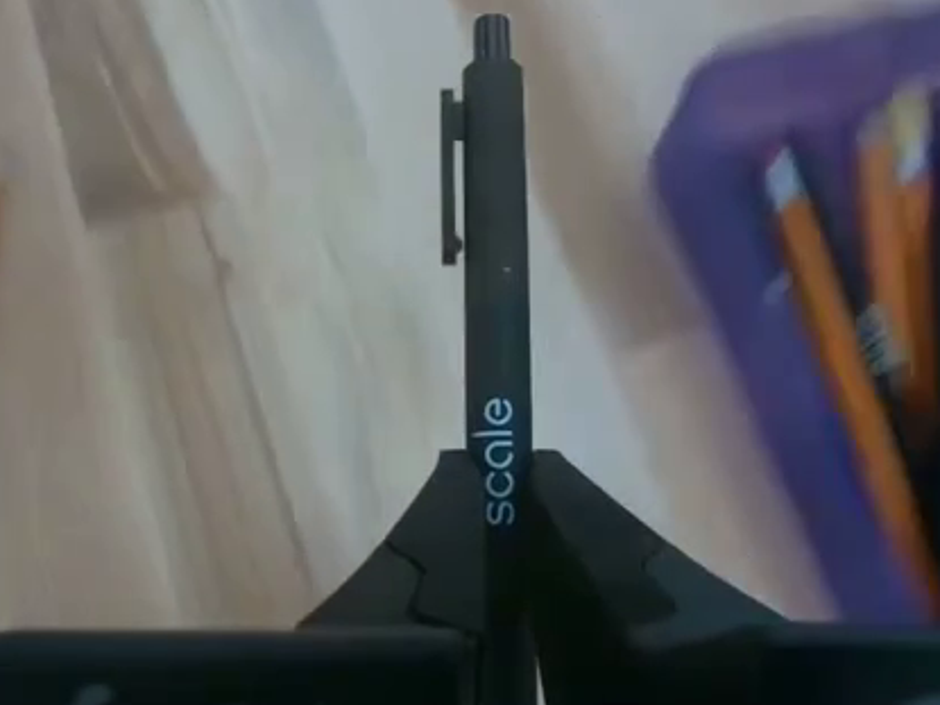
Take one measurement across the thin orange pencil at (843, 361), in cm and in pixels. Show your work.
Real span ≈ 12.9 cm
Edge pixels: (772, 159), (931, 608)
Apparent span = √((931 − 772)² + (608 − 159)²) = 476 px
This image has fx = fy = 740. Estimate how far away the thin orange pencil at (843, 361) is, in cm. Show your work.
Depth = focal length × real span / apparent span = 740 × 12.9 / 476 = 20.1 cm
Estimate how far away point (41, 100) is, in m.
0.21
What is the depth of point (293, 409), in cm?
19.7
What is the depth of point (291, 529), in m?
0.19
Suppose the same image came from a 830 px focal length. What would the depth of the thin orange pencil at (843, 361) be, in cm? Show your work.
Depth = focal length × real span / apparent span = 830 × 12.9 / 476 = 22.5 cm
